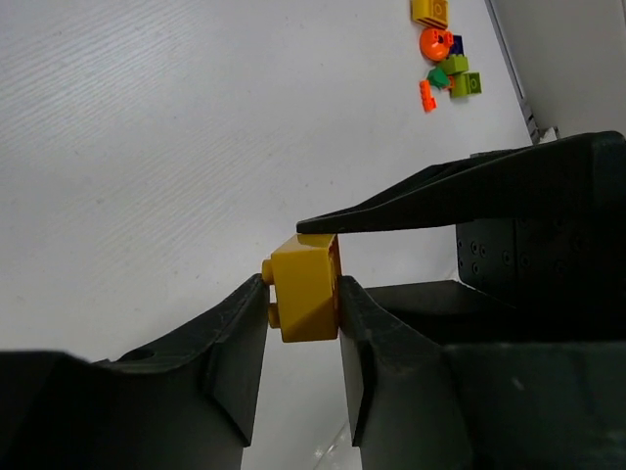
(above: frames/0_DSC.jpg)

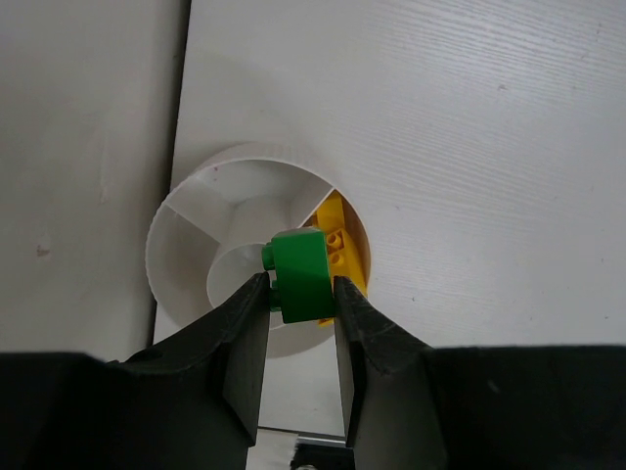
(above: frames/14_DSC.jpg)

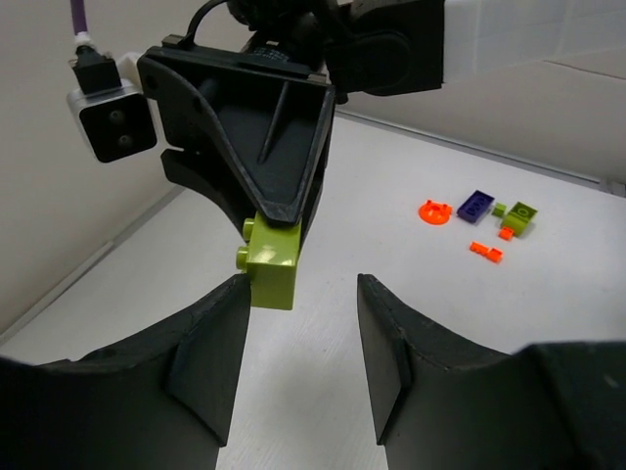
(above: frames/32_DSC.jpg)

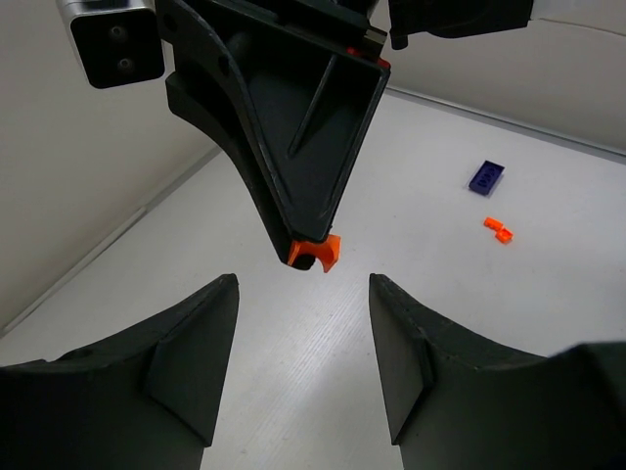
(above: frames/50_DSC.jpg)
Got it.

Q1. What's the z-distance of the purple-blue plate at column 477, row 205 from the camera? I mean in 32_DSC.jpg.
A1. 58 cm.

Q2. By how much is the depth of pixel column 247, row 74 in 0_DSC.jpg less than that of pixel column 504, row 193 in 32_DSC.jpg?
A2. 24 cm.

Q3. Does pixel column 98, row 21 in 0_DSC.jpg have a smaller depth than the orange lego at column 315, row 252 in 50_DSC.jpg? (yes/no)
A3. No.

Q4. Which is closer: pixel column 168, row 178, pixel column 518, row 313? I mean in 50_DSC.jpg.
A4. Pixel column 518, row 313.

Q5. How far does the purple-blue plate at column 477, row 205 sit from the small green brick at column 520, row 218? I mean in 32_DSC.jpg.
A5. 6 cm.

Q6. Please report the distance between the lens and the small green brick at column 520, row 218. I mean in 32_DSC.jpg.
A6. 54 cm.

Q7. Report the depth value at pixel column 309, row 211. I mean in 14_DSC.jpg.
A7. 24 cm.

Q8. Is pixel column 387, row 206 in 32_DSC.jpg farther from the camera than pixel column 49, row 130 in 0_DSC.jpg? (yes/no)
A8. Yes.

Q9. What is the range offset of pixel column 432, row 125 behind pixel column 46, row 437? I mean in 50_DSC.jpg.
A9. 63 cm.

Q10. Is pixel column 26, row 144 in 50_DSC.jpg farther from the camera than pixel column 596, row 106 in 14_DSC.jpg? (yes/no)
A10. Yes.

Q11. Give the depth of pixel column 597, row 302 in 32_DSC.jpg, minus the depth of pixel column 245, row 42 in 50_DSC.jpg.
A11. 32 cm.

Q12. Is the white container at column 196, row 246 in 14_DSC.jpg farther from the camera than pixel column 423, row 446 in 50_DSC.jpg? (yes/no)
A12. Yes.

